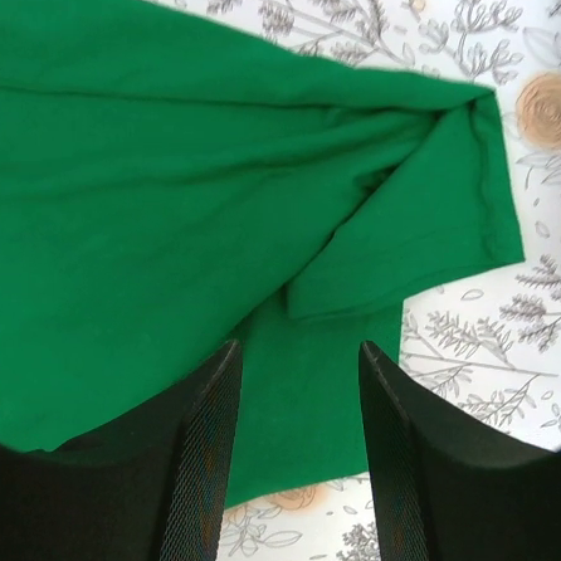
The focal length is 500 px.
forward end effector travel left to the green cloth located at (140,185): 0.116m
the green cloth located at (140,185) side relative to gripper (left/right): Left
